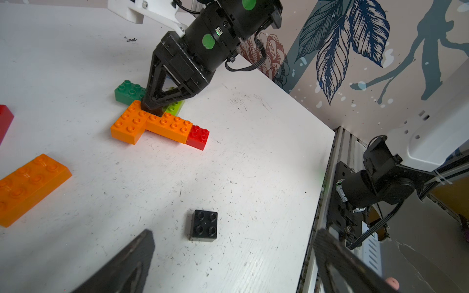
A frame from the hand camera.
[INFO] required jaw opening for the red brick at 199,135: 31 millimeters.
